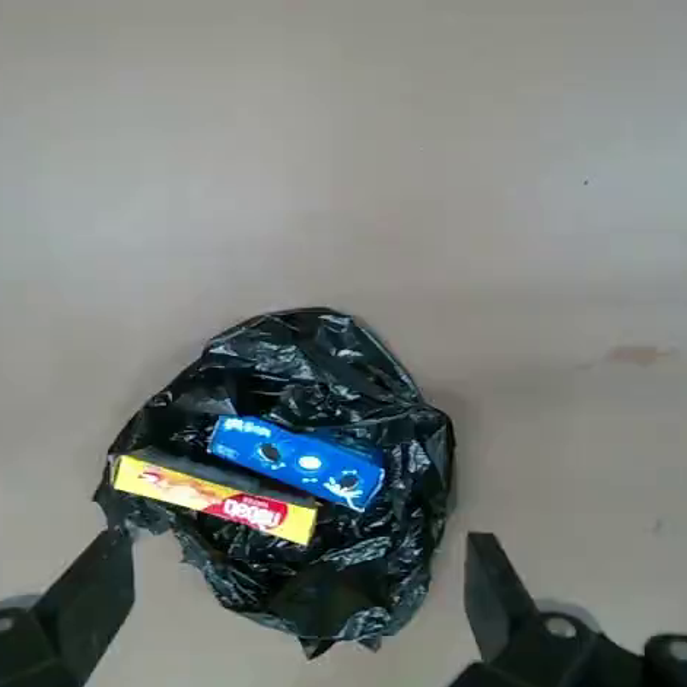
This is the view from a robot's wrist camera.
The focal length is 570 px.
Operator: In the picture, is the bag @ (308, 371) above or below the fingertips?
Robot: In the picture, the bag @ (308, 371) is above the fingertips.
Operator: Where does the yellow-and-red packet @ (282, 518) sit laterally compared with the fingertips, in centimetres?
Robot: 4.7 cm to the left.
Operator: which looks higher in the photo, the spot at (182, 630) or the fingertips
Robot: In the photo, the fingertips appear higher than the spot at (182, 630).
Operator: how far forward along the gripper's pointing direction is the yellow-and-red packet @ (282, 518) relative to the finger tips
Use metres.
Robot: 0.382 m along the approach axis.
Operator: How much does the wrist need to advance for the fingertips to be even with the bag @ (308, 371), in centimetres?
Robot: Around 37.6 cm to go.
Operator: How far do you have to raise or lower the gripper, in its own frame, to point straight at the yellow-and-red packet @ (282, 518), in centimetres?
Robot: Shift 15.7 cm down.
